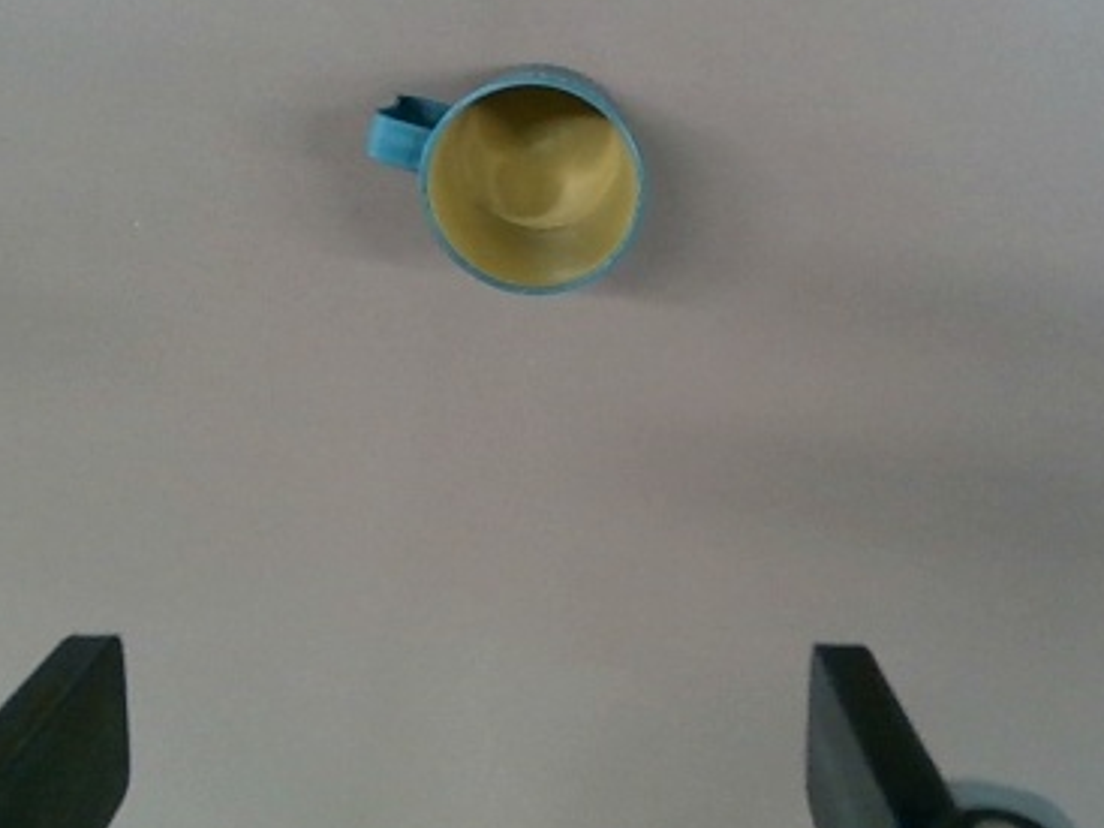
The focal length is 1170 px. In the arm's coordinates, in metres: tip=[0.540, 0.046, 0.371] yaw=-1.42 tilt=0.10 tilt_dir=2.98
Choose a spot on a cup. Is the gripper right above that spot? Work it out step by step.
Cup: pixel (530, 173)
Going straight down, the gripper lands at: (547, 203)
Error right in the picture ≈ -0.007 m
Error up in the picture ≈ 0.013 m
Picture right, in the arm's axes = (cos(yaw), sin(yaw)) = (cos(-1.42), sin(-1.42)) = (0.150, -0.989)
Picture up, in the arm's axes = (-sin(yaw), cos(yaw)) = (0.989, 0.150)
Move = error right * picture right + error up * picture up = -0.007 * (0.150, -0.989) + 0.013 * (0.989, 0.150) = (0.012, 0.009) m
Goal = tip + move = (0.540, 0.046) + (0.012, 0.009) = (0.552, 0.055) m
Length of the move = sqrt(0.012^2 + 0.009^2) = 0.015 m
Lined up (within 0.02 m)? 0.015 < 0.02, so yes
